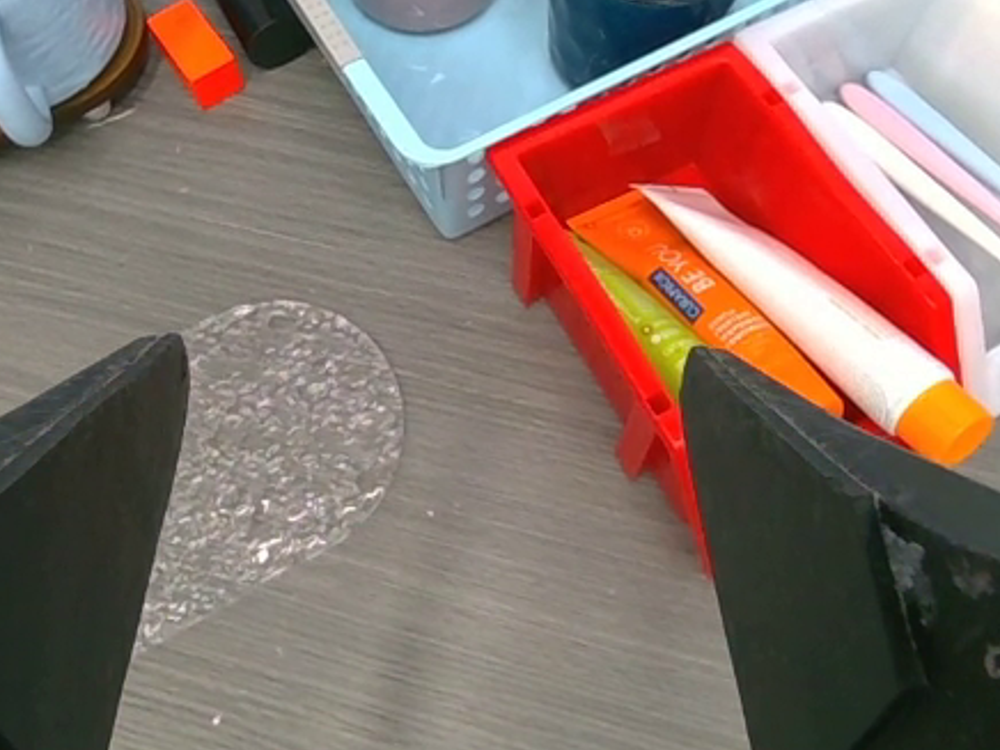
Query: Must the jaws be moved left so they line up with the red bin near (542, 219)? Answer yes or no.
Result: no
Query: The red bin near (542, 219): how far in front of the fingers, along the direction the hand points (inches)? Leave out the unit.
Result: 6.8
